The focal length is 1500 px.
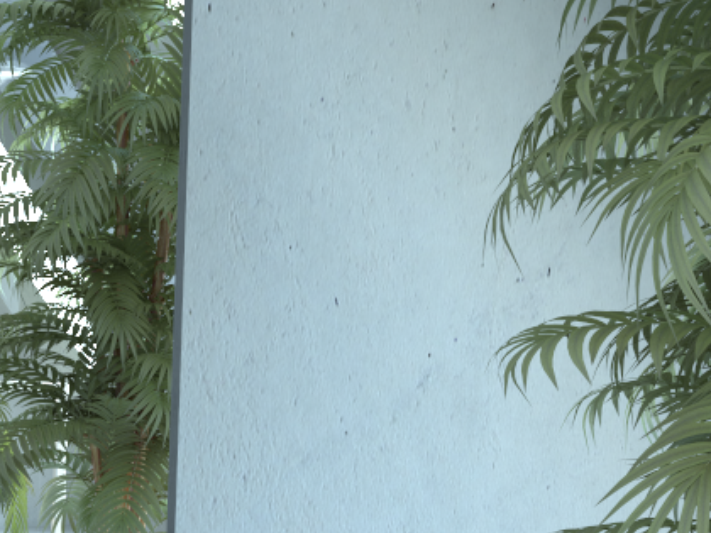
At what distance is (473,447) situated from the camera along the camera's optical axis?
8.87 ft

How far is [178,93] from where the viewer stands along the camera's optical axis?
7.97ft

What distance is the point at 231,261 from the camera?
2.45 metres

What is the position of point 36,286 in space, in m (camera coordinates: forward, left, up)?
(2.29, 0.49, -0.03)

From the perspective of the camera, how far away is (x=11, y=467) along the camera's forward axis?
2.26 meters

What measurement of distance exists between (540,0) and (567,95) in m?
1.21

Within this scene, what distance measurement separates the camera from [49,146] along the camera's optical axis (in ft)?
7.58

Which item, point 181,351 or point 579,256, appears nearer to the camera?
point 181,351

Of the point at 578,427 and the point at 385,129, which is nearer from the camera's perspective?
the point at 385,129

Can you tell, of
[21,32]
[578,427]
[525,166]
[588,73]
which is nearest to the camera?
[588,73]

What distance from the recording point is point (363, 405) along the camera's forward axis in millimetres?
2581

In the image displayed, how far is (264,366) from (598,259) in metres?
0.74

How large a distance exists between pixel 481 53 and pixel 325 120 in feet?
1.16

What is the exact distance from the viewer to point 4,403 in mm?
2256

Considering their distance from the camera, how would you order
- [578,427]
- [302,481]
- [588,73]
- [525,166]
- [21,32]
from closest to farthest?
[588,73]
[525,166]
[21,32]
[302,481]
[578,427]

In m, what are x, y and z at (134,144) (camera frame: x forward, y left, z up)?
(2.38, 0.35, 0.19)

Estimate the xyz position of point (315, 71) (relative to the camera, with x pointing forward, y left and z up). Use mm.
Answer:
(2549, 68, 324)

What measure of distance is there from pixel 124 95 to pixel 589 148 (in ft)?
3.37

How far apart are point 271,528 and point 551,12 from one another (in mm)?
1079

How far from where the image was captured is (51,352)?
90.6 inches

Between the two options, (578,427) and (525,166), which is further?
(578,427)

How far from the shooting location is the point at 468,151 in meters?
2.71

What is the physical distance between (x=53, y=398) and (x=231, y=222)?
41 cm
